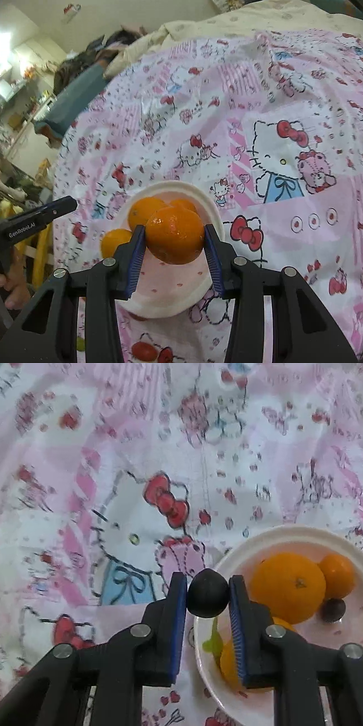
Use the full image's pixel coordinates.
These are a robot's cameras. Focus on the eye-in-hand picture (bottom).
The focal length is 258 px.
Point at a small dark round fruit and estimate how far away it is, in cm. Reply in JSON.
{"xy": [208, 593], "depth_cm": 11.2}
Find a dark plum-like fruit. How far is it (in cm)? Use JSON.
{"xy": [334, 611], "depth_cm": 21.4}
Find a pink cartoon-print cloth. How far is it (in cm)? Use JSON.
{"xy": [163, 438], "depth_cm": 28.8}
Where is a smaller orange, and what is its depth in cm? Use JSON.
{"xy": [337, 574], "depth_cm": 20.5}
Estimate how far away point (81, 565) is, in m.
0.20
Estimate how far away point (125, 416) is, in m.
0.28
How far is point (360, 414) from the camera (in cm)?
33.6
